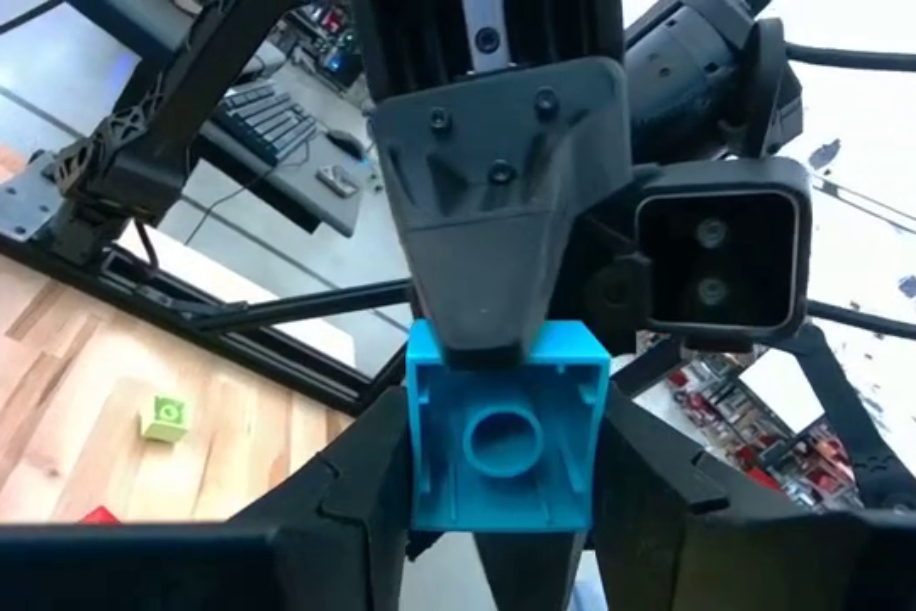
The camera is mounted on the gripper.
Prompt: To get the green die at (167, 416) sharp after focusing on the small blue brick at (502, 423), would the focus have to move farther out?
Response: yes

Prompt: If the picture were mirrored horizontally, on which side of the small blue brick at (502, 423) would the green die at (167, 416) show up, right or left?
Response: right

Prompt: Going straight to the small blue brick at (502, 423) from the green die at (167, 416), does the wrist move toward the image's left or right side?
Response: right

